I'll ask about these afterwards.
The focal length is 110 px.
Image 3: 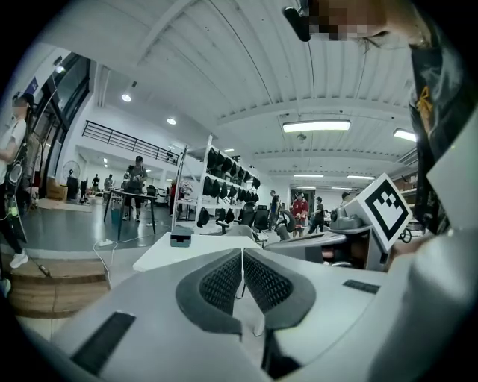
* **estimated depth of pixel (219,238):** 1.00 m
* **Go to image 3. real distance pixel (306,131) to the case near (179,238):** 3.05 m
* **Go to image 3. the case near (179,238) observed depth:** 0.72 m
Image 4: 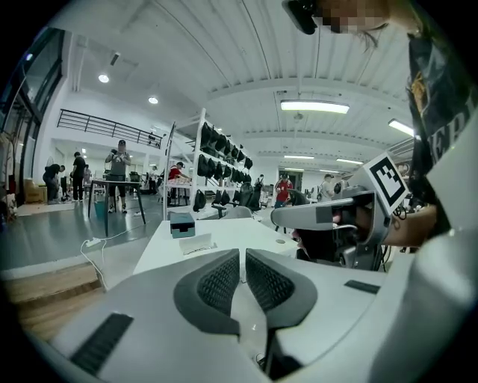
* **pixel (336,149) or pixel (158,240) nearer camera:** pixel (158,240)
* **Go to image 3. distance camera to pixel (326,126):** 1.49 m
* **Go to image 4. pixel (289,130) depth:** 3.05 m
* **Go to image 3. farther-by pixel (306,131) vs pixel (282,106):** 0.65 m
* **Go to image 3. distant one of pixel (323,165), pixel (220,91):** pixel (323,165)
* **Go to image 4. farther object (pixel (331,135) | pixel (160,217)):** pixel (331,135)
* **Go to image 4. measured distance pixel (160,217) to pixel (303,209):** 2.77 m
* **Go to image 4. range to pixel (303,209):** 0.12 m
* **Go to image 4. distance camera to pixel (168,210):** 1.49 m
